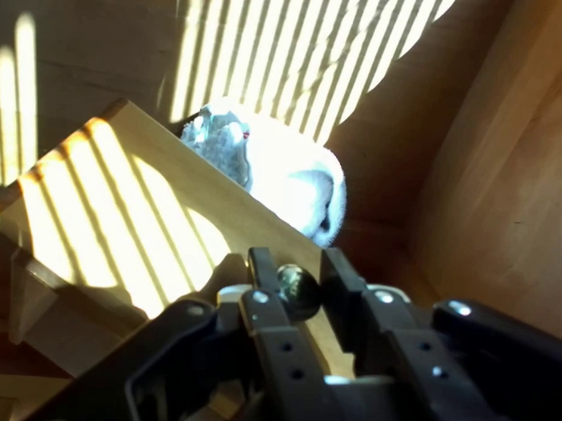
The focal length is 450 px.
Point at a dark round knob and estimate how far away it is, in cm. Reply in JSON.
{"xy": [301, 296], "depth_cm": 15.9}
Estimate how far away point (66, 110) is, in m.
0.352
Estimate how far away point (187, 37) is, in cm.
32.8
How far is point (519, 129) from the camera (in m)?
0.312
